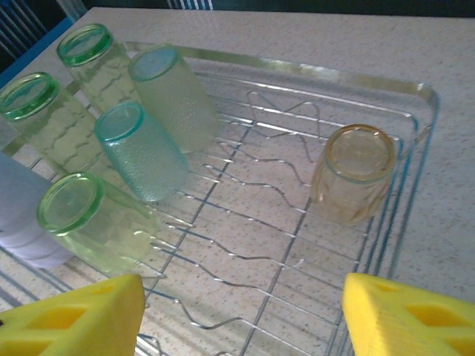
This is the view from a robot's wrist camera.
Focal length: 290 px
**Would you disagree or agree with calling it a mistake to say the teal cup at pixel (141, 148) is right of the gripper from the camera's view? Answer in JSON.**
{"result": "agree"}

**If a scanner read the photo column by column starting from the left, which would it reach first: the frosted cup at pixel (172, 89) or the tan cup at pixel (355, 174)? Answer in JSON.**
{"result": "the frosted cup"}

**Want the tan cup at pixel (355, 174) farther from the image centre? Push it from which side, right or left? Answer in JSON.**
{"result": "left"}

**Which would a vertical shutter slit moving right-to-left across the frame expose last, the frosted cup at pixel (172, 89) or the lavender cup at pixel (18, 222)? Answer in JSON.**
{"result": "the lavender cup"}

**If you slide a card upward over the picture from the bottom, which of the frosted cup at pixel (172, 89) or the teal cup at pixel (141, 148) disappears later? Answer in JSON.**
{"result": "the frosted cup"}

